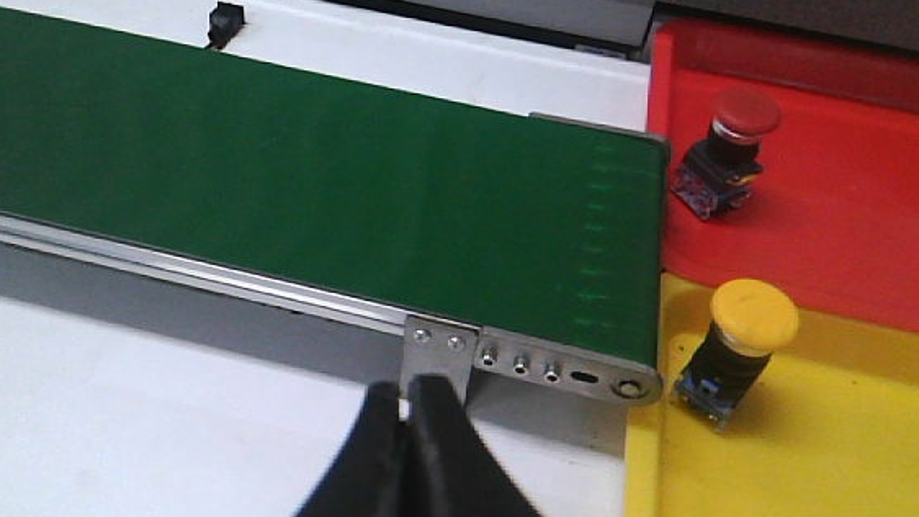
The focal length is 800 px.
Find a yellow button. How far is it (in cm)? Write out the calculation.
Pixel: (756, 316)
Opposite edges: (736, 281), (774, 349)
Apparent size = √((774 - 736)² + (349 - 281)²) = 78 px
Real size ≈ 3.5 cm
Depth = focal length · real size / apparent size = 800 · 3.5 / 78 = 35.9 cm
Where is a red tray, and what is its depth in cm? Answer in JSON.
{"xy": [836, 224], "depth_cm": 49.9}
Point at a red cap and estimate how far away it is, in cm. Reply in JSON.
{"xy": [744, 110], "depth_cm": 44.9}
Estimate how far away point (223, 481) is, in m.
0.373
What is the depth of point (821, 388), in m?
0.419
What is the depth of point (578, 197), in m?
0.409
